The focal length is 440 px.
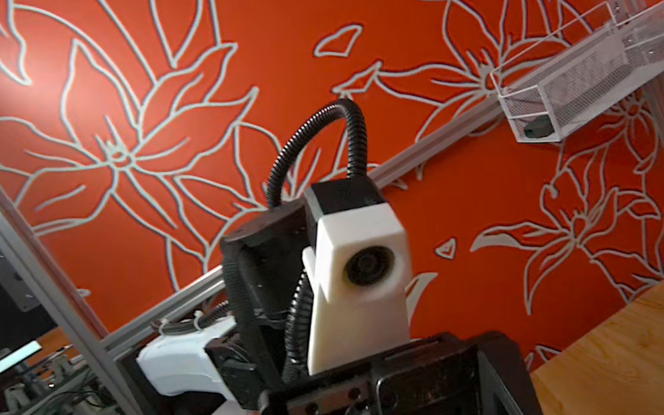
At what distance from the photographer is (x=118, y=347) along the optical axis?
711 mm

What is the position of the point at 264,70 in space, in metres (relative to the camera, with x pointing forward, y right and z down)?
(0.709, -0.092, -0.188)

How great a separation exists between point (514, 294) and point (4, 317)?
84.0 cm

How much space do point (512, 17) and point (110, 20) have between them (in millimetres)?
600

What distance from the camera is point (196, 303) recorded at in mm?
720

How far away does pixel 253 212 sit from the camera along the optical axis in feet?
2.381

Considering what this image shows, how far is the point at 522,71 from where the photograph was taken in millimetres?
723

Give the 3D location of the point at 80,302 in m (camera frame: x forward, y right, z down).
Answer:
(0.722, -0.354, 0.134)

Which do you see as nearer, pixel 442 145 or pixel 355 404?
pixel 355 404

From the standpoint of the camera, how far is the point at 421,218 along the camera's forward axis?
0.730 metres

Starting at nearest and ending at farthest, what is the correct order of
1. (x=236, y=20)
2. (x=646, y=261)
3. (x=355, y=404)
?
(x=355, y=404) → (x=236, y=20) → (x=646, y=261)

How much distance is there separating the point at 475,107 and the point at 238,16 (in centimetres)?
38.3

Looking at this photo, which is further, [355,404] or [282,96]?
[282,96]

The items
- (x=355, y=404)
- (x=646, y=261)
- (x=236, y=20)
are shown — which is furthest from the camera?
(x=646, y=261)

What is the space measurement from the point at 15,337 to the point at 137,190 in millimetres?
326

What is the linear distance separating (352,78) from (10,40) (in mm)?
446

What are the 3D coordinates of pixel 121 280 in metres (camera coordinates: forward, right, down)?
(0.724, -0.300, 0.105)

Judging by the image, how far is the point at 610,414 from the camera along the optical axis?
0.526 m

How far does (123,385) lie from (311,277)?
0.617 m

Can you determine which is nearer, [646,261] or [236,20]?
[236,20]

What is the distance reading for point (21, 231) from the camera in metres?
0.706

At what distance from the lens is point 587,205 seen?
29.16 inches

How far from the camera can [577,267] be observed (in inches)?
29.38
